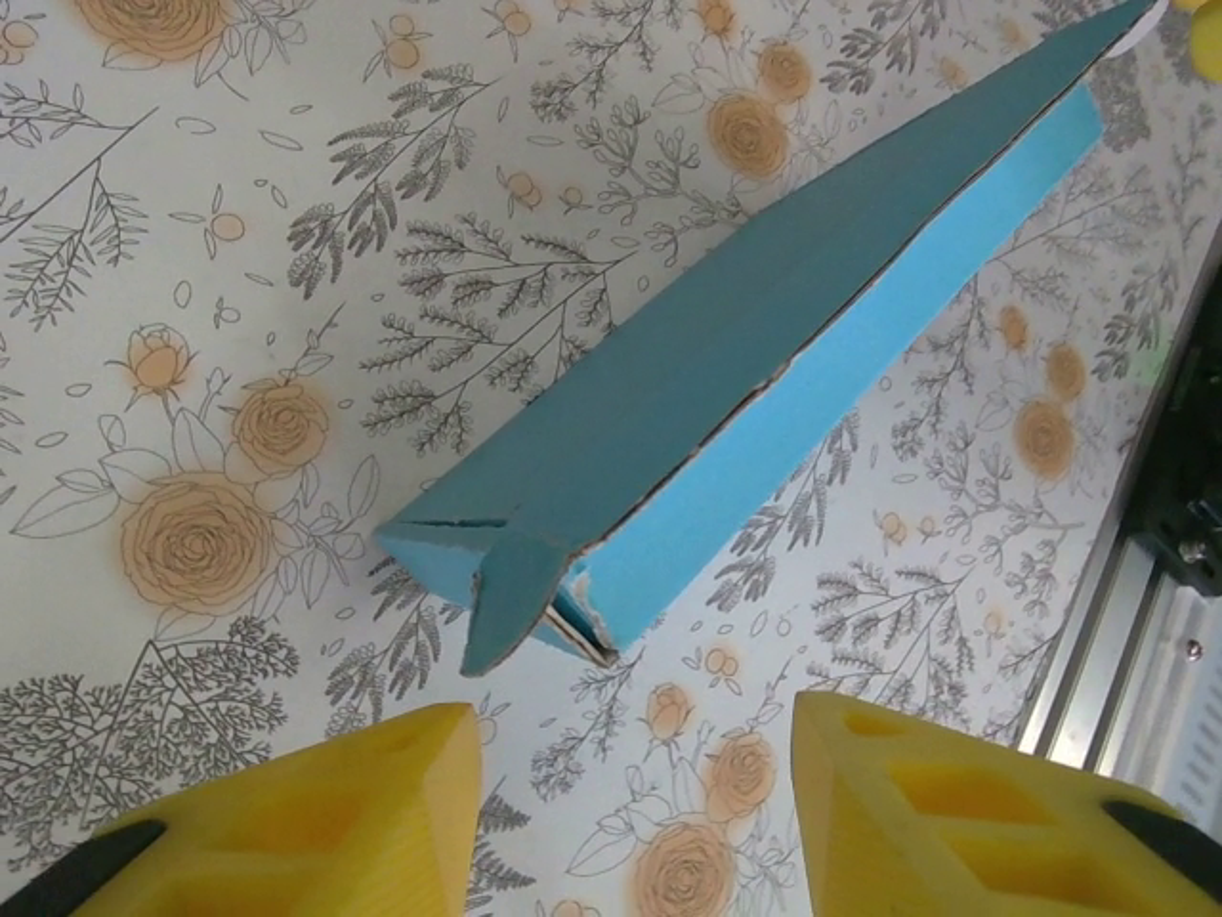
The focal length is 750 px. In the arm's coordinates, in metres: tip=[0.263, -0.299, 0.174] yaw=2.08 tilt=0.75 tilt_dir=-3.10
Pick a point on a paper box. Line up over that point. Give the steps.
Paper box: pixel (575, 524)
Where the gripper would land: (441, 661)
Error right in the image ≈ 0.000 m
Error up in the image ≈ 0.029 m
Image right, in the arm's axes = (cos(yaw), sin(yaw)) = (cos(2.08), sin(2.08)) = (-0.487, 0.873)
Image up, in the arm's axes = (-sin(yaw), cos(yaw)) = (-0.873, -0.487)
Move = error right × image right + error up × image up = 0.000 × (-0.487, 0.873) + 0.029 × (-0.873, -0.487) = (-0.025, -0.014) m
Target = tip + move = (0.263, -0.299) + (-0.025, -0.014) = (0.238, -0.313) m
Distance to move = √((-0.025)² + (-0.014)²) = 0.029 m
Lined up before the move (within 0.02 m)? 0.029 ≥ 0.02, so no
